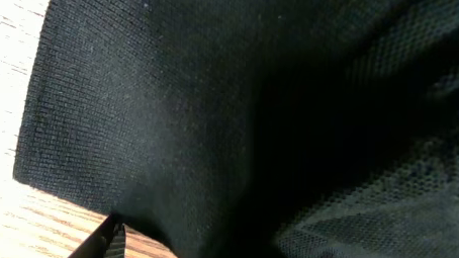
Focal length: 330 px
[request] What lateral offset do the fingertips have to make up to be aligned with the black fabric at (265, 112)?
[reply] right 0.9 inches
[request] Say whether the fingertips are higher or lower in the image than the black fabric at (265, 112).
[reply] lower
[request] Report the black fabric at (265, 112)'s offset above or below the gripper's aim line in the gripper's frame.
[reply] up 1.4 inches
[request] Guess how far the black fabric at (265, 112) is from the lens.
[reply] around 3.4 inches
